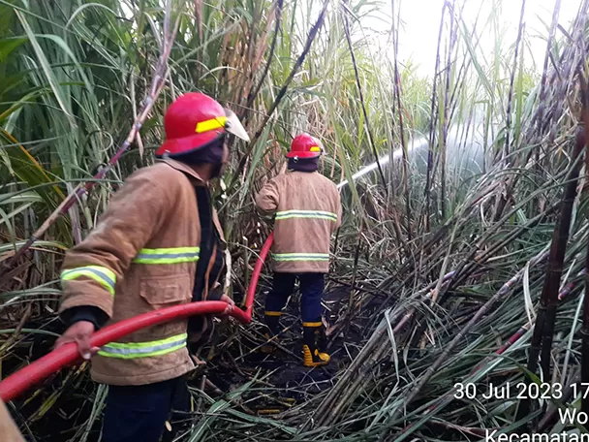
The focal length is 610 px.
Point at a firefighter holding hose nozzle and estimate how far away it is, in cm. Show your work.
Position in the image: (300, 241)
Opposite edges: (304, 133), (304, 363)
Size in the image = 363 - 133 = 230 px
Actual size ≈ 167.9 cm
Distance from the camera = focal length · actual size / size in the image = 610 · 167.9 / 230 = 445.3 cm
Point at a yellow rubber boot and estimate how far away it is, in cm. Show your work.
Position in the image: (311, 345)
Opposite edges: (310, 323), (316, 365)
Size in the image = √((316 - 310)² + (365 - 323)²) = 42 px
Actual size ≈ 29.8 cm
Distance from the camera = focal length · actual size / size in the image = 610 · 29.8 / 42 = 432.8 cm
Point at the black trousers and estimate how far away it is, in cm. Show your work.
Position in the image: (306, 290)
Opposite edges: (266, 295), (322, 294)
Size in the image = √((322 - 266)² + (295 - 294)²) = 56 px
Actual size ≈ 40.6 cm
Distance from the camera = focal length · actual size / size in the image = 610 · 40.6 / 56 = 442.2 cm
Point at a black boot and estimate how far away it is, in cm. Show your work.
Position in the image: (271, 330)
Opposite edges: (267, 353), (273, 311)
Size in the image = √((273 - 267)² + (353 - 311)²) = 42 px
Actual size ≈ 30.8 cm
Distance from the camera = focal length · actual size / size in the image = 610 · 30.8 / 42 = 447.3 cm
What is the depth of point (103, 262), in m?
2.366
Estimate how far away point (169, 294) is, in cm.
261.3
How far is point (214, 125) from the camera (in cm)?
274.8
